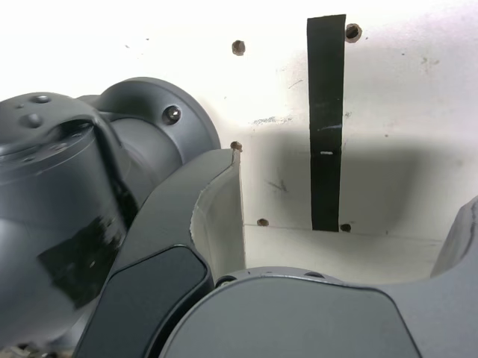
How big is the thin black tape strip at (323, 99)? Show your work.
True span ≈ 15.0 cm
Endpoints: (320, 231), (326, 15)
Span in pixels = √((326 − 320)² + (231 − 15)²) = 216 px
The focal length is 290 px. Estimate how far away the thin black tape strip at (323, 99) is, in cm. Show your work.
Distance from the camera = focal length × true span ÷ span in pixels = 290 × 15.0 ÷ 216 = 20.1 cm
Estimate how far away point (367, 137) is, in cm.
18.2
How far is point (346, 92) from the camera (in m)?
0.172
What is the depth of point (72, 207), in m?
0.120
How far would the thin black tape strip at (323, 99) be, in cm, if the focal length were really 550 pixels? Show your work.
Distance from the camera = focal length × true span ÷ span in pixels = 550 × 15.0 ÷ 216 = 38.2 cm
